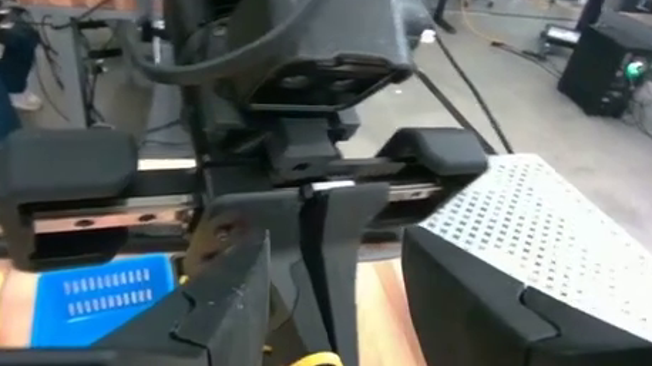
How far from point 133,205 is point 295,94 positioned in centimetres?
6.2

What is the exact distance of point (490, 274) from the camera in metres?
0.082

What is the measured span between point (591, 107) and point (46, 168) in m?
3.567

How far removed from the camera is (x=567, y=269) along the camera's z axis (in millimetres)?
394

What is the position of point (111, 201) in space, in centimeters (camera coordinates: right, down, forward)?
(-6.7, 0.6, 14.2)

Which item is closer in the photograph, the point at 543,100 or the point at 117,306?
the point at 117,306

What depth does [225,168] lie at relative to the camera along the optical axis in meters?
0.159

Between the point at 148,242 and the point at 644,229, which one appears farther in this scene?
the point at 644,229

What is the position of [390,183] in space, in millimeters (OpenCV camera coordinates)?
(26, 0, 190)

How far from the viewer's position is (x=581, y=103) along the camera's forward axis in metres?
3.215

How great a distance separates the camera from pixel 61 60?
54.84 inches

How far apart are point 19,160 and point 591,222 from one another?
475mm

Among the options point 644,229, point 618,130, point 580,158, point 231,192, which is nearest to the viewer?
point 231,192

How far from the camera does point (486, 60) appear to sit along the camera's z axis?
3.743 metres

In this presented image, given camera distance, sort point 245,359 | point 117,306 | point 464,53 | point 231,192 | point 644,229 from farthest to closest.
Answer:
point 464,53 → point 644,229 → point 117,306 → point 231,192 → point 245,359

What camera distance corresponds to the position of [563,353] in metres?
0.056

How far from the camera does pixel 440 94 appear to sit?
2937mm

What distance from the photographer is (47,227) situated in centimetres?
13.4

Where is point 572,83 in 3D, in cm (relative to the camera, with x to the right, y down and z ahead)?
(171.7, -69.6, 329.6)

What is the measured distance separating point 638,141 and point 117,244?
135.04 inches

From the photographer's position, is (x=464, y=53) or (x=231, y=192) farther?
(x=464, y=53)

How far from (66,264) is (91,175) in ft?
0.124

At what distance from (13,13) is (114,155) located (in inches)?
60.45
